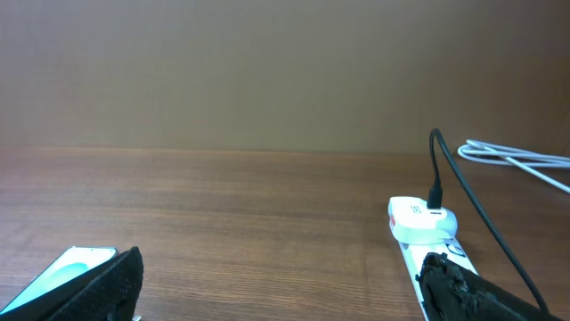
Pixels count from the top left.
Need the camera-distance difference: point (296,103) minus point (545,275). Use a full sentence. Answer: The additional distance from the camera to point (296,103), beyond point (545,275), is 11.1 inches.
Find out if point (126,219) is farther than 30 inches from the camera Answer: no
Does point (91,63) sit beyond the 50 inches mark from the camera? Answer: no
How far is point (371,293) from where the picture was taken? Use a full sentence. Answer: Point (371,293) lies at roughly 12.0 inches from the camera.
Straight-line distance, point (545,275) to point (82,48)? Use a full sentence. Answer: The distance separating point (545,275) and point (82,48) is roughly 33.0 inches.
